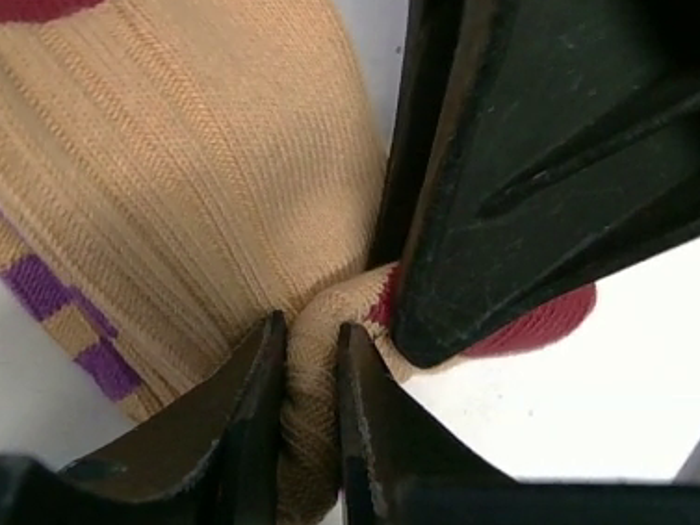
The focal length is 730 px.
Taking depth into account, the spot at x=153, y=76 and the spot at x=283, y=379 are 6 cm apart.
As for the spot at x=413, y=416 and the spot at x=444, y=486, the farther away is the spot at x=413, y=416.
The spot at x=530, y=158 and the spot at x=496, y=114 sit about 1 cm from each other.
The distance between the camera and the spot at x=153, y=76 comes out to 13 cm.
